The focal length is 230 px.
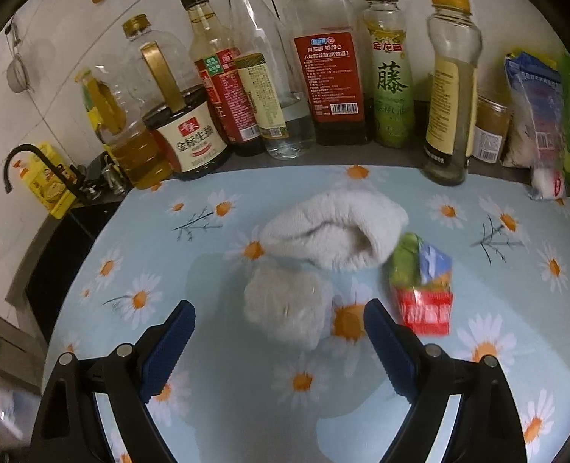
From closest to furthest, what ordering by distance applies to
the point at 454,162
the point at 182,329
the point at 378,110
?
the point at 182,329 → the point at 454,162 → the point at 378,110

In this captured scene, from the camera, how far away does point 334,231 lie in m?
0.150

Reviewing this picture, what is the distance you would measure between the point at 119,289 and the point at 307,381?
0.744 ft

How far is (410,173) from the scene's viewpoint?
0.707ft

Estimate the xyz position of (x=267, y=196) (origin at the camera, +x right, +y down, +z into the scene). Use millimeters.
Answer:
(-18, -37, 242)

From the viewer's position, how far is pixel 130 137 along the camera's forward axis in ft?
0.913

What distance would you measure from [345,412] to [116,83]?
1.448 ft

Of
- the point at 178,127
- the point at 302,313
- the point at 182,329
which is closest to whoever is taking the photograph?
the point at 182,329

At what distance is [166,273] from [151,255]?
4.3cm

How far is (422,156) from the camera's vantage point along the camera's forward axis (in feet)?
0.745

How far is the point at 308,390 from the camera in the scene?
0.394 ft

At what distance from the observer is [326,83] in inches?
8.27

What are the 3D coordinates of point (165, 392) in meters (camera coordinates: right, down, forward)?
(-0.094, 0.127, 0.133)

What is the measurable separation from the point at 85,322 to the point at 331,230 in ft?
1.006

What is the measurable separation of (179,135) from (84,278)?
25.5 cm

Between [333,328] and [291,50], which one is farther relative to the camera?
[291,50]

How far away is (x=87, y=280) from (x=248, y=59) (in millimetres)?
353

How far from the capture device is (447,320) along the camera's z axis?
114 mm

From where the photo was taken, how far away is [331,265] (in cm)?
16.2

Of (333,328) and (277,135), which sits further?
(277,135)

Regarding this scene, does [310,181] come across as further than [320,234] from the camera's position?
Yes

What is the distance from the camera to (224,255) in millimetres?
206

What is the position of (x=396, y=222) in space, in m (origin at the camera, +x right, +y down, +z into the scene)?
(0.074, -0.007, 0.143)
